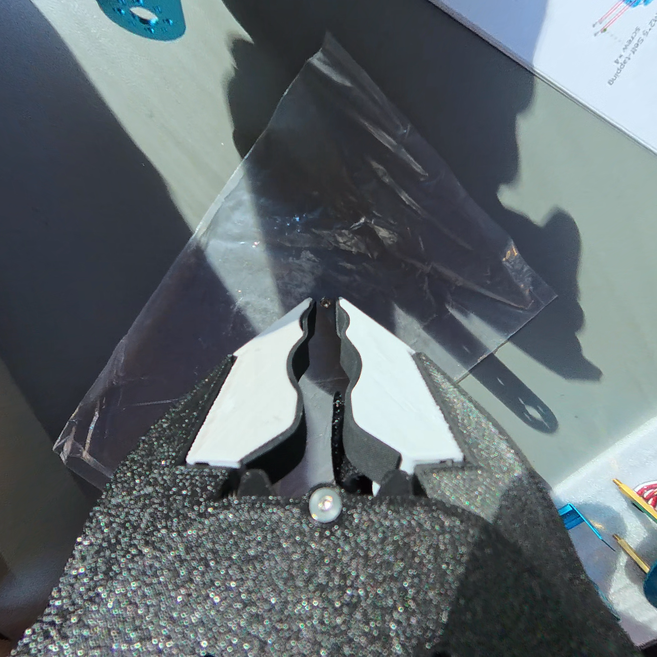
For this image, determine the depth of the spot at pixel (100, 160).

13.1 cm

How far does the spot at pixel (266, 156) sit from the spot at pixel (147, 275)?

9.0 cm

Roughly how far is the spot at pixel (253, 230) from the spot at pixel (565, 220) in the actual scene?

16.2 cm

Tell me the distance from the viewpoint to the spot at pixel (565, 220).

14.3 cm

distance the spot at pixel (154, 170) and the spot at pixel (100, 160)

2.5 cm

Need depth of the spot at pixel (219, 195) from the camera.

13.7 cm

